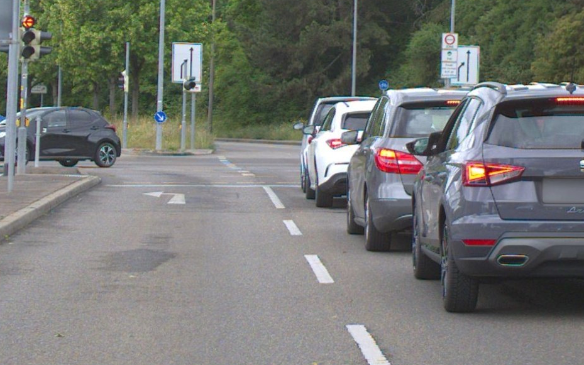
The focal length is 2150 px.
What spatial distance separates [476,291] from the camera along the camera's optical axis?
14.1 m

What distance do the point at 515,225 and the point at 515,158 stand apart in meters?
0.44

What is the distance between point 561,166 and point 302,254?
6.67m

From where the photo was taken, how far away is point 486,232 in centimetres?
1375

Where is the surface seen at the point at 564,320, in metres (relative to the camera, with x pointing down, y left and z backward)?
(0.90, -1.78, -14.24)

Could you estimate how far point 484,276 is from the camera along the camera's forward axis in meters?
13.8

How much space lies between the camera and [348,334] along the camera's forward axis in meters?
13.4

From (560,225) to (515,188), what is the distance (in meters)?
0.37

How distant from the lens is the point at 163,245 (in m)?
21.2

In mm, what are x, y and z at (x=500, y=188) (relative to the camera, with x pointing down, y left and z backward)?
(35, -1334, -13845)

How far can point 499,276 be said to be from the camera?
13711mm

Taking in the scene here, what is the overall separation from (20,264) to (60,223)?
634 cm

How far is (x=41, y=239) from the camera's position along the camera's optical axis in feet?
72.3

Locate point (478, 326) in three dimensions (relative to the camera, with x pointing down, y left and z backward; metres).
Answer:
(0.92, -1.19, -13.81)

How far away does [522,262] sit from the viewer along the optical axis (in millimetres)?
13642

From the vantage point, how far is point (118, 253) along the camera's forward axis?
66.1 ft

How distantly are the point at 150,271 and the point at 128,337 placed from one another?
482cm
